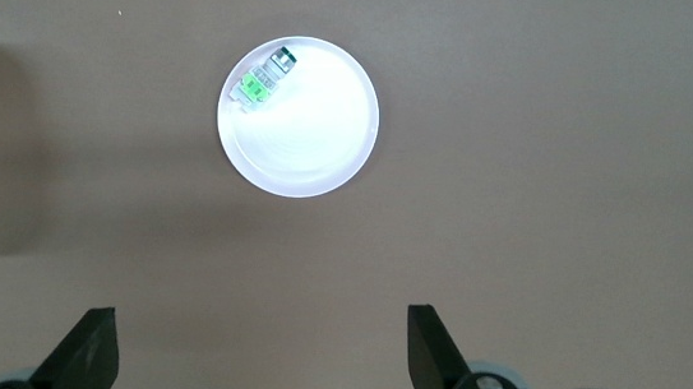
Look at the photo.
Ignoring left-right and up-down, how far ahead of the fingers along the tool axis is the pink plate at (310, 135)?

42 centimeters in the pointing direction.

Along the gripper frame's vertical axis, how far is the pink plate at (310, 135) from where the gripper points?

Go 1 centimeter up.

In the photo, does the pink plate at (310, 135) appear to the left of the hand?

No.

